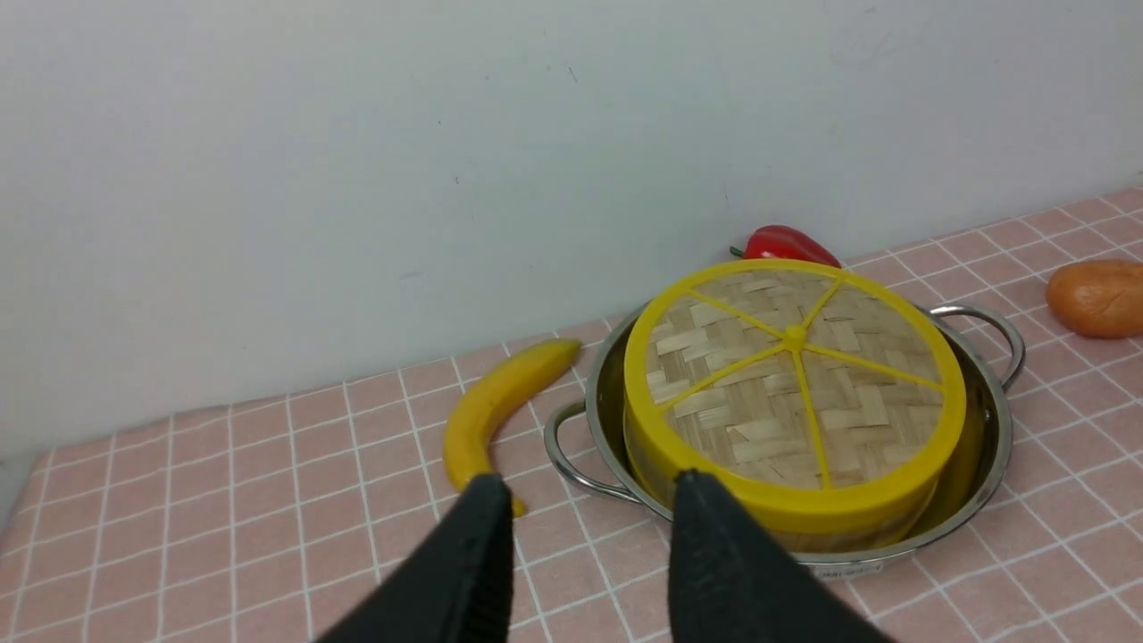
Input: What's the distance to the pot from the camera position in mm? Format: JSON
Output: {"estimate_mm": 461}
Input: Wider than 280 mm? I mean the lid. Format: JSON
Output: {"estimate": false}
